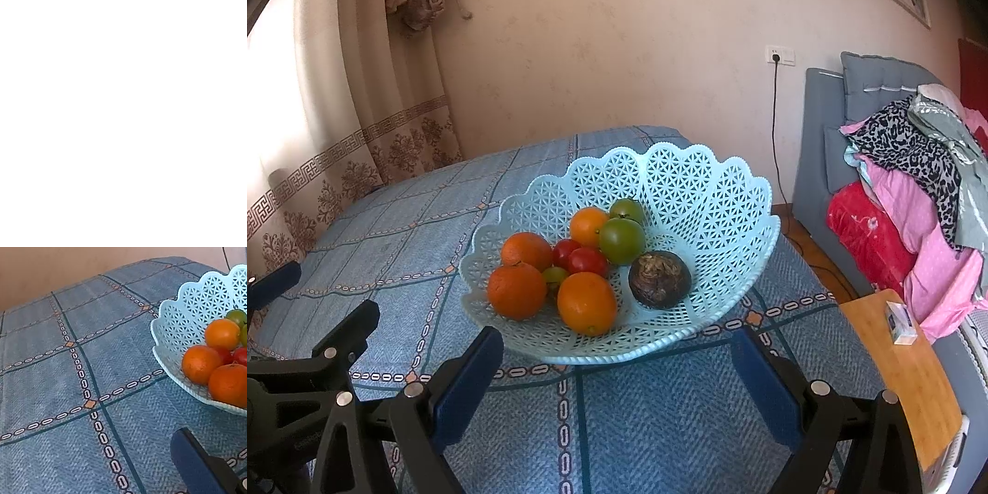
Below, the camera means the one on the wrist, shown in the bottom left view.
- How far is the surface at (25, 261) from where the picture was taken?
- 104.9 cm.
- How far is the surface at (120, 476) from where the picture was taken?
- 19.1 cm.
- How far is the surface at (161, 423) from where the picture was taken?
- 22.4 cm.
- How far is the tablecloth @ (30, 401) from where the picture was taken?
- 27.9 cm.
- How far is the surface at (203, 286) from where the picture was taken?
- 29.5 cm.
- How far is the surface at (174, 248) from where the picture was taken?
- 125.5 cm.
